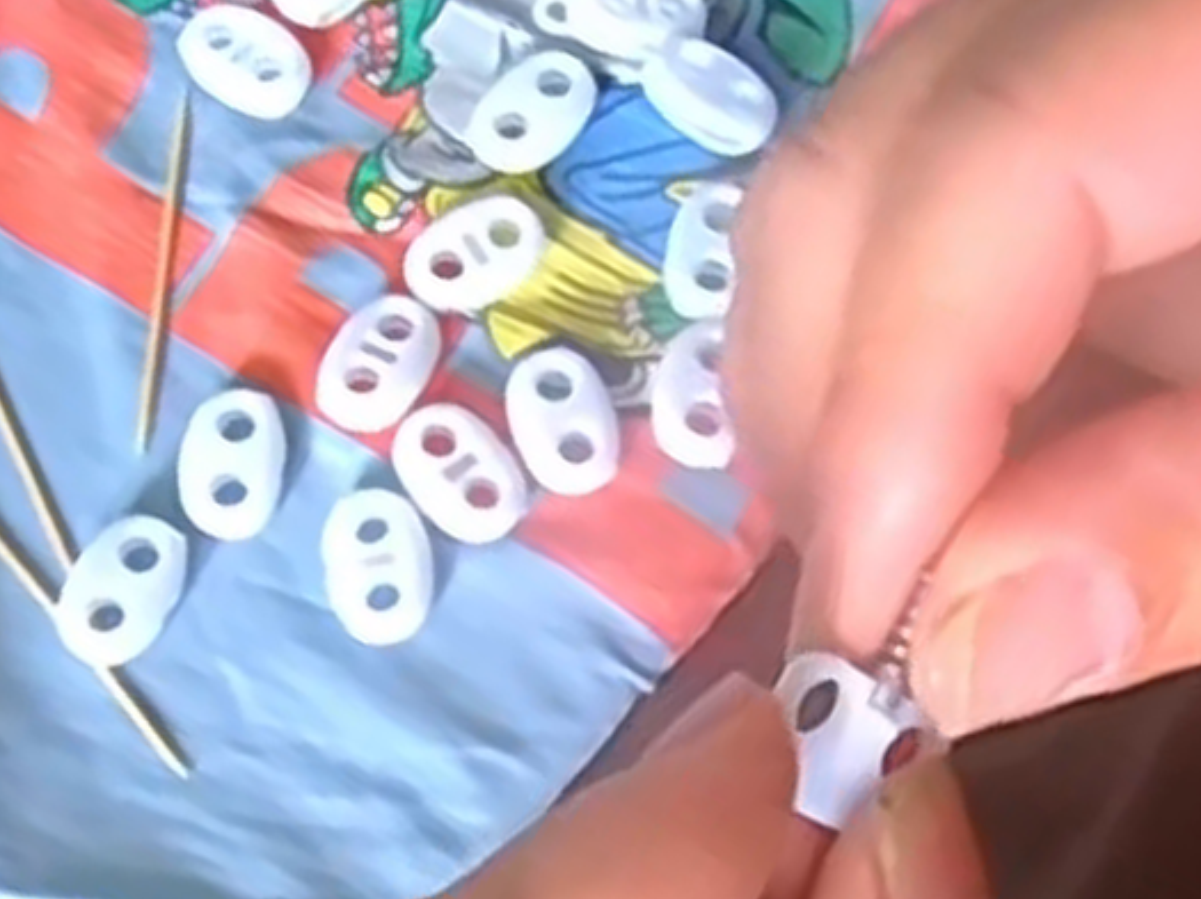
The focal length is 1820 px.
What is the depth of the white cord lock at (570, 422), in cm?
26.9
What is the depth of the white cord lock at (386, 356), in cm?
27.3
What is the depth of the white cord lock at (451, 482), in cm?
26.6
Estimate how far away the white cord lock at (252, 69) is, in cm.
29.3
